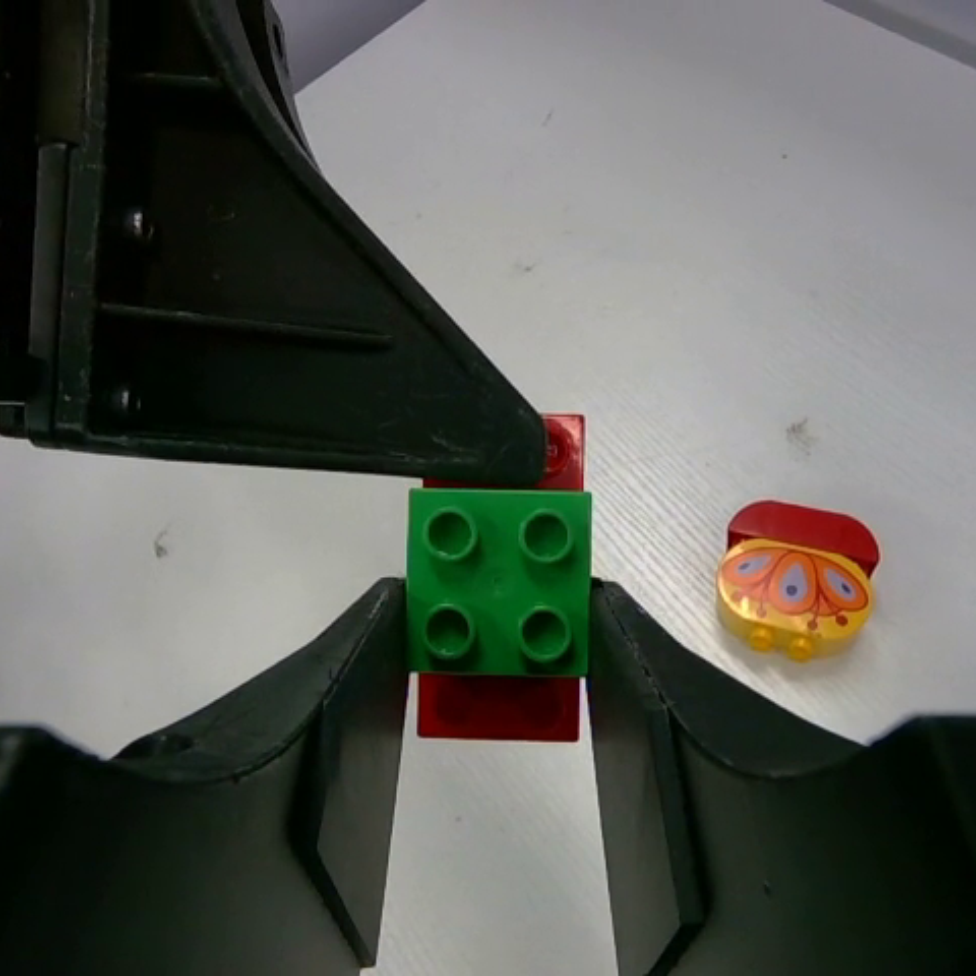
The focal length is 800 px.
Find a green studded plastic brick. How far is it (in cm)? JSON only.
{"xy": [499, 560], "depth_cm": 13.4}
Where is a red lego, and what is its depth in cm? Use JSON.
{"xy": [838, 533], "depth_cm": 34.0}
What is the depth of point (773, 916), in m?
0.053
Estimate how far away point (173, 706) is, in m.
0.411
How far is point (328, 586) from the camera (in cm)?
42.2
